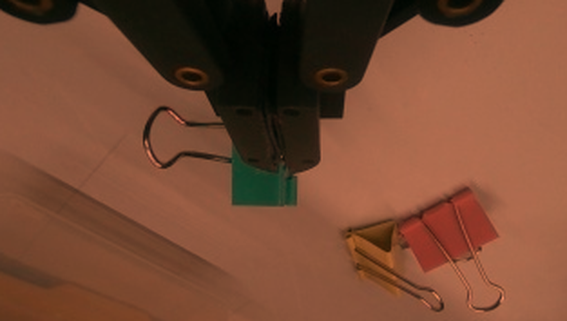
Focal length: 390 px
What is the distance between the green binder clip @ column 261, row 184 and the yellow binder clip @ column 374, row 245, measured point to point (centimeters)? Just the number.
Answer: 9.8
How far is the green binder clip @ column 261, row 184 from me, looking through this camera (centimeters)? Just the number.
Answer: 12.0
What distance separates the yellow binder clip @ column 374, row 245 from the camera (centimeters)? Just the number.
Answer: 19.5
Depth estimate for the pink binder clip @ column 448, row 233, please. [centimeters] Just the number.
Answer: 19.1
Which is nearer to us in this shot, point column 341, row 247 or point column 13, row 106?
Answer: point column 13, row 106
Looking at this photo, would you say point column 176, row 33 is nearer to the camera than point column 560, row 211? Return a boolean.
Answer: True
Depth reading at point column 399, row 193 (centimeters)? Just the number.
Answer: 19.4
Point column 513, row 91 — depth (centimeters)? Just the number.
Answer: 15.7
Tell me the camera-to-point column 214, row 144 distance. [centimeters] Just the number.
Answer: 17.5
